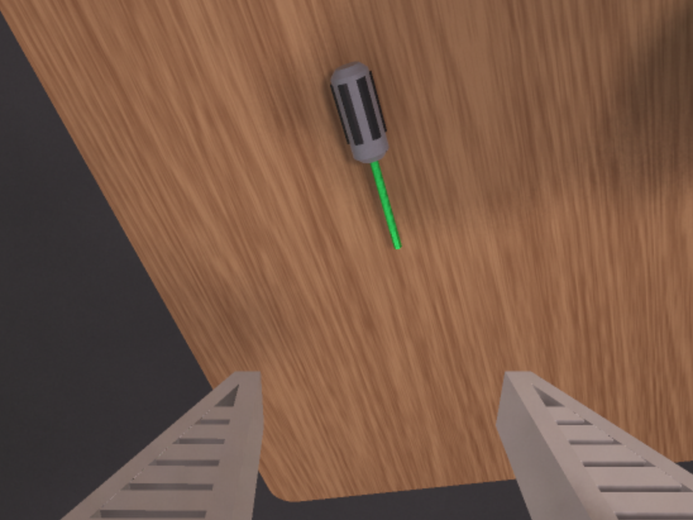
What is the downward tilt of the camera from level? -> 60°
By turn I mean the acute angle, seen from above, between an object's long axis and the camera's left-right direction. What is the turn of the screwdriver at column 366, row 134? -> 73°
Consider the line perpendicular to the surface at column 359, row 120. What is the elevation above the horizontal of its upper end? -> 82°
